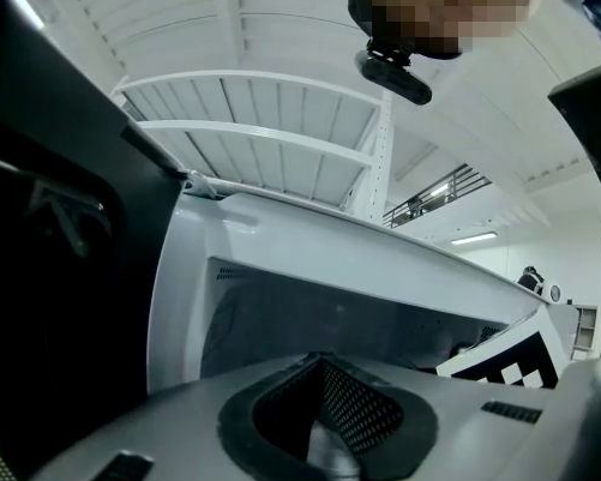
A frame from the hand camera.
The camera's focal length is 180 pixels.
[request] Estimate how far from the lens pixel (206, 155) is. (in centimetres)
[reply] 102 cm
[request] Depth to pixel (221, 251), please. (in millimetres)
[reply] 72 mm
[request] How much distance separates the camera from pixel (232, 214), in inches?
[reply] 3 in
